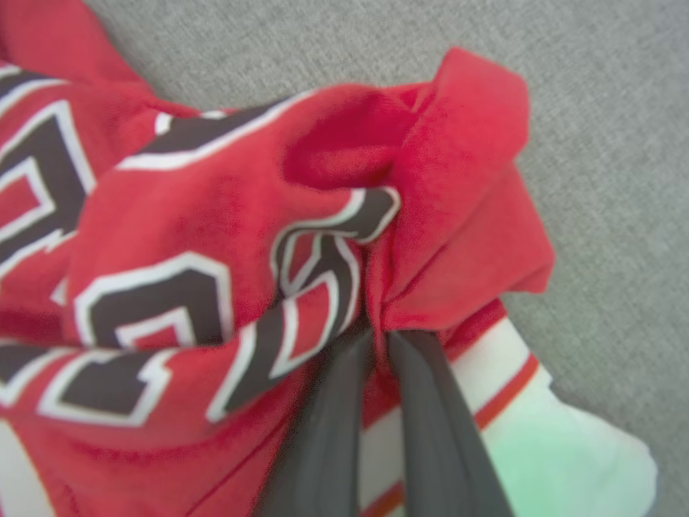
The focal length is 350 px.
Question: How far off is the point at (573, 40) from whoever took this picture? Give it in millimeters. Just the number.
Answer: 105

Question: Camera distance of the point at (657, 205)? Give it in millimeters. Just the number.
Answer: 105

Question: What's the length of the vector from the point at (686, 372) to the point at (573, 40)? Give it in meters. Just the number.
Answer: 0.117

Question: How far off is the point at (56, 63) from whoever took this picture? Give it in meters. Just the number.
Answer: 0.089

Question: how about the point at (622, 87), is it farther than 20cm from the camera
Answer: no

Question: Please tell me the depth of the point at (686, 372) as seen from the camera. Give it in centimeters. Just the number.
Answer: 10.4

